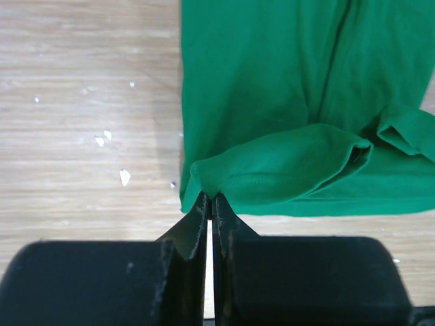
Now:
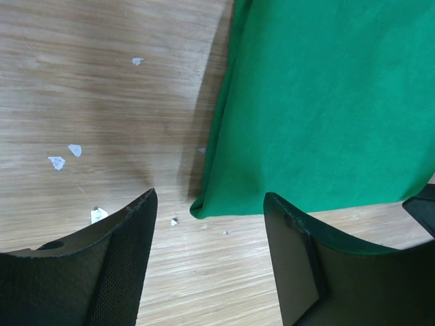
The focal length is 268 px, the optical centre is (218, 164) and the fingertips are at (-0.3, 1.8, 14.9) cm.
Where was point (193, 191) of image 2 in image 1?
[180, 163]
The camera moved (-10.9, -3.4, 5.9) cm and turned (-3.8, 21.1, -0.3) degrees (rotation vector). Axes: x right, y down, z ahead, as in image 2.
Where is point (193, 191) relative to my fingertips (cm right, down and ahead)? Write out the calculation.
In image 1: (180, 163)
Lens distortion: small
Without the rotation = (180, 163) rotated by (3.8, -21.1, 0.3) degrees = (68, 143)
Parallax in x = 68 - 193 = -125 px
Pixels from centre = 68 - 218 = -150 px
Depth = (focal length * move right - pixels from centre * move ahead) / parallax = (268 * (-10.9) - (-150) * 5.9) / (-125) = (-2921.2 - (-885)) / (-125) = -2036.2 / (-125) = 16.3 cm
Right of the camera = (x - centre x) * depth / focal length = (193 - 218) * 16.3 / 268 = -1.5 cm
Down from the camera = (y - centre y) * depth / focal length = (191 - 164) * 16.3 / 268 = 1.6 cm
From the fingertips = (right, down, depth) - fingertips = (-1.5, 1.6, 16.3) - (-0.3, 1.8, 14.9) = (-1.2, -0.2, 1.4) cm
If I closed now, would that point be between the fingertips? maybe
